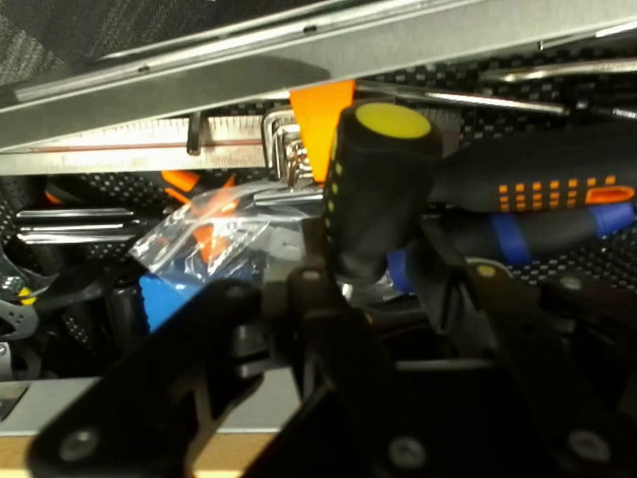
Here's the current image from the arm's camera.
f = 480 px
- Where in the image can you see a screwdriver?
= [387, 159]
- Give me the depth of the orange-marked handle at [557, 173]. Answer in centimetres. Just the number.
= 19.7
- Distance of point [600, 223] from the lens? Answer in centimetres. Just the number.
= 21.7
